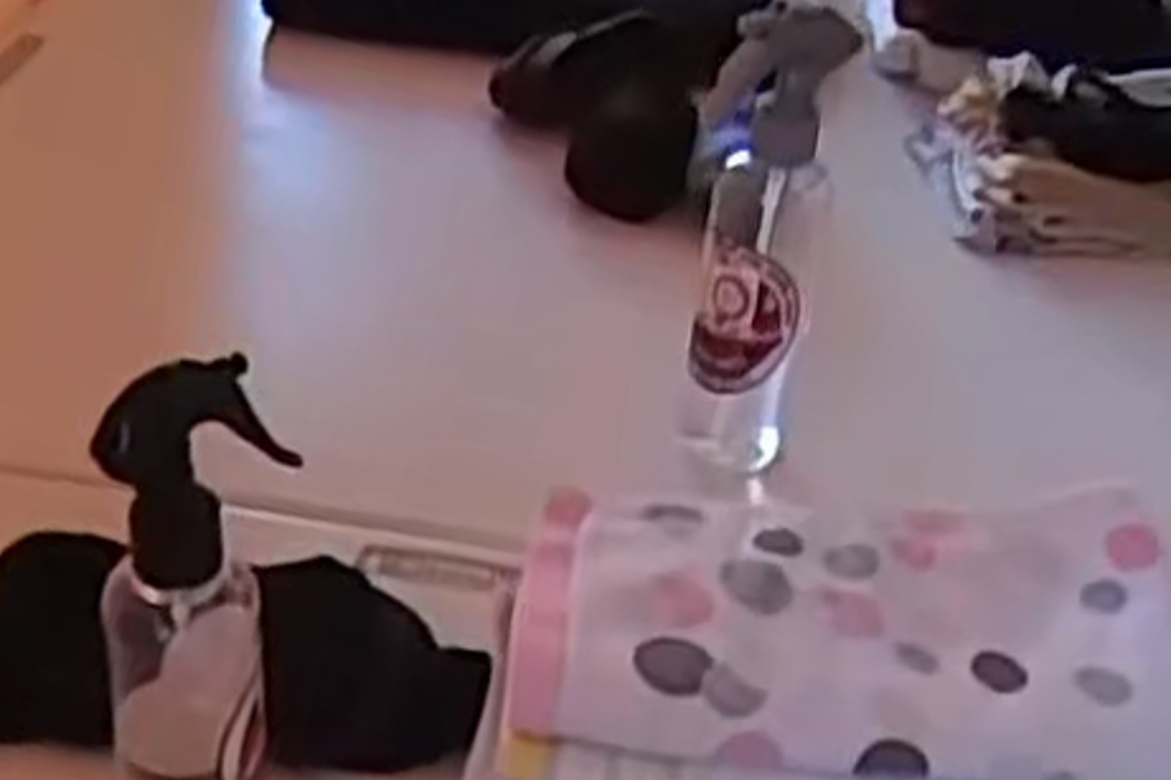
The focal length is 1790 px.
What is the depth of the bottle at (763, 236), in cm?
75.5
